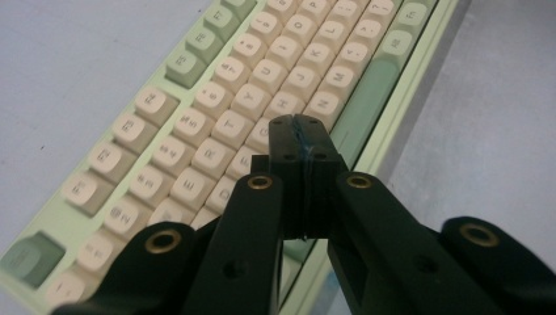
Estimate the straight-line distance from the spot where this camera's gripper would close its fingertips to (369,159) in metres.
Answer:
0.056

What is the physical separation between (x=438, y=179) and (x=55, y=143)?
0.821 ft

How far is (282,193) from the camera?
75mm

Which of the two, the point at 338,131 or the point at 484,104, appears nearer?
the point at 338,131

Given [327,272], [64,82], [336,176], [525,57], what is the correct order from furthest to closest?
[64,82] → [525,57] → [327,272] → [336,176]

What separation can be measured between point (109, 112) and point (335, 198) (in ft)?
0.624

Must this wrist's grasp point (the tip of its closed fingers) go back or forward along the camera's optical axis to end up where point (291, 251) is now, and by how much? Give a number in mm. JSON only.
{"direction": "forward", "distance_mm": 18}

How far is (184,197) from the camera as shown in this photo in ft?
0.453

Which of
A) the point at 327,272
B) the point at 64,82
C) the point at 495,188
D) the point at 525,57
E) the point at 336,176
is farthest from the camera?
the point at 64,82

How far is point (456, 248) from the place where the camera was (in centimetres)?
6.0

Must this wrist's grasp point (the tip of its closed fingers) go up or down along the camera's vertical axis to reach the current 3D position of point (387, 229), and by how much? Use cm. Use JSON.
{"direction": "down", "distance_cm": 2.0}

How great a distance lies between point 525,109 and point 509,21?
0.228ft

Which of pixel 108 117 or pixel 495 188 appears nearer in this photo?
pixel 495 188

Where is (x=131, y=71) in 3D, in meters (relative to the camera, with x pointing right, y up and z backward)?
(-0.112, 0.066, -0.216)

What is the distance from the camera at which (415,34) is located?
0.544 feet

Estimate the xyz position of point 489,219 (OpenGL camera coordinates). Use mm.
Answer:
(109, -32, -146)

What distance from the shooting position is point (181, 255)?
5.9 cm

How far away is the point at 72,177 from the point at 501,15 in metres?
0.283

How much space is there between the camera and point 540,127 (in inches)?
6.34

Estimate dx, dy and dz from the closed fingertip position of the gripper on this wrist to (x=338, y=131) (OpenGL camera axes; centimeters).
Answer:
(2.6, 0.9, -3.7)

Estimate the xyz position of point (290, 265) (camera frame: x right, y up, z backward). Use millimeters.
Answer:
(5, -47, -123)

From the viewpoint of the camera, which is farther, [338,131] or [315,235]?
[338,131]

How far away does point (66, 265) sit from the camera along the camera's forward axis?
13.4 cm

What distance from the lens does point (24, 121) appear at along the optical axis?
21.0cm

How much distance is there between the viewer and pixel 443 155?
0.531ft

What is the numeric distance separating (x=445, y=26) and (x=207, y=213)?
17.7 cm

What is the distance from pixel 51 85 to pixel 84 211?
0.140 metres
